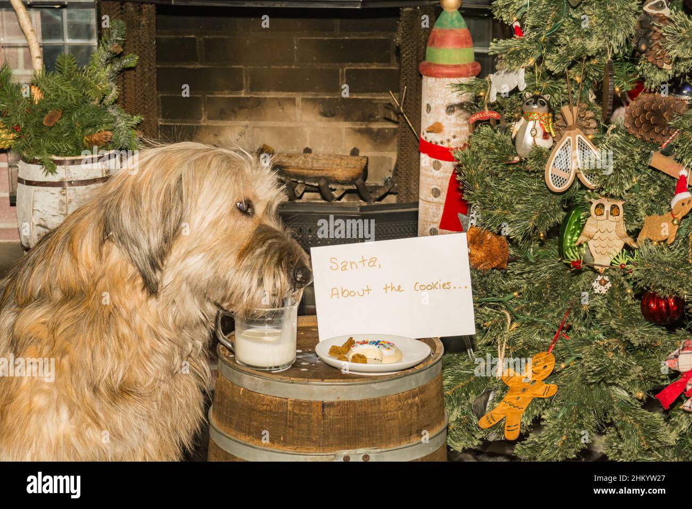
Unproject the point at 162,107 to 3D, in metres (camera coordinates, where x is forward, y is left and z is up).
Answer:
(5.69, 1.32, 1.06)

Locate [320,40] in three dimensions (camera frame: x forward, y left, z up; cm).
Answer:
(555, 18, 150)

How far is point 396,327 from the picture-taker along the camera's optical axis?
2.45 meters

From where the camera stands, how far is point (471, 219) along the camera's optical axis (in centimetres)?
306

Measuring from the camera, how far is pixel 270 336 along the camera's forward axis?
7.08 ft

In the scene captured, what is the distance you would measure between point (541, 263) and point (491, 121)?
58 centimetres

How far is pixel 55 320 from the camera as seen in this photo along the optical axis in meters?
2.18

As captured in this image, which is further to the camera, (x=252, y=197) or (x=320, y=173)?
(x=320, y=173)

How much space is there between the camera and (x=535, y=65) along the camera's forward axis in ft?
9.22

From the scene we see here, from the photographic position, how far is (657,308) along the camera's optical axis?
2590 millimetres

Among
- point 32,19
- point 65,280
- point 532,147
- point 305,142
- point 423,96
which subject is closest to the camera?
point 65,280

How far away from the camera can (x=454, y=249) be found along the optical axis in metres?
2.43

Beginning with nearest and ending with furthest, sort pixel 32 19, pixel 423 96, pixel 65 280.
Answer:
pixel 65 280, pixel 423 96, pixel 32 19

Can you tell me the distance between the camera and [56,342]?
7.06 feet

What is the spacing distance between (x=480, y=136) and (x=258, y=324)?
1.21 metres

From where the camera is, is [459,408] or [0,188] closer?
[459,408]

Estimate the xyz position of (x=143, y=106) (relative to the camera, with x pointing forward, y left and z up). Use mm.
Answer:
(5043, 1285, 939)

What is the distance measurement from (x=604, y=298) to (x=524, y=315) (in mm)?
309

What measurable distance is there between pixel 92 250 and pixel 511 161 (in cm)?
148

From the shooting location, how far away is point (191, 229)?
2221mm

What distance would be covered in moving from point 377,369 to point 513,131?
116cm

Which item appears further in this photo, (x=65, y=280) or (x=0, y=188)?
(x=0, y=188)

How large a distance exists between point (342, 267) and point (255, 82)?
3.51 m
